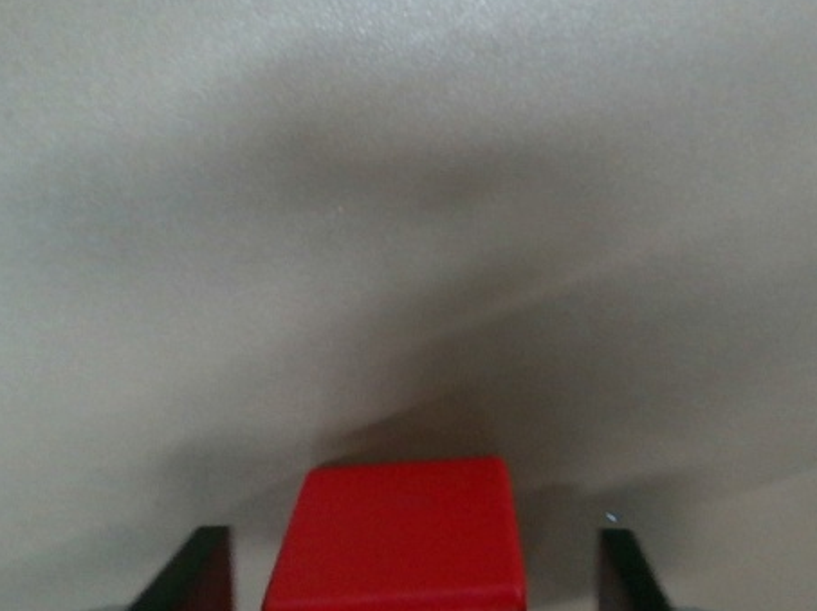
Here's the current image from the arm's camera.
1. how far is the red block seen at 399,568 away from the gripper tips
Give it in millimeters.
About 27 mm.
